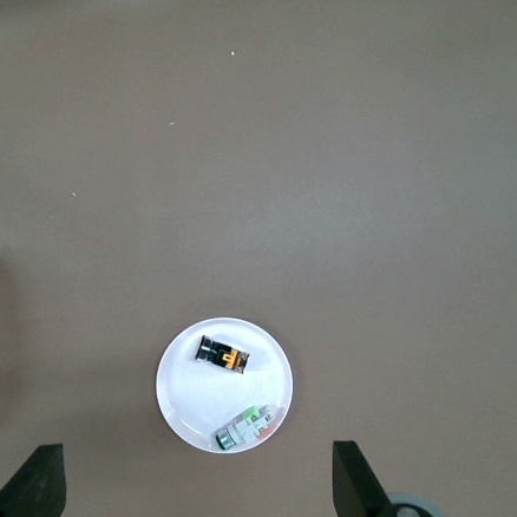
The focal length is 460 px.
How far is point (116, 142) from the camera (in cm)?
63.6
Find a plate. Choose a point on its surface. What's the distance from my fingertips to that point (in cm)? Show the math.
Where the fingertips would meet: at (198, 451), depth: about 16.4 cm
Plate: at (200, 394), depth: about 63.7 cm
Forward = object depth - fingertip depth = 63.7 - 16.4 = 47.3 cm
Right of the fingertips: about -2.8 cm
Down from the fingertips: about 9.3 cm
Straight-line distance = sqrt(forward^2 + right^2 + down^2) = sqrt(47.3^2 + (-2.8)^2 + 9.3^2) = 48.3 cm
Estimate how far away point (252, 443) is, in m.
0.614
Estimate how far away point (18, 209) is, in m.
0.640
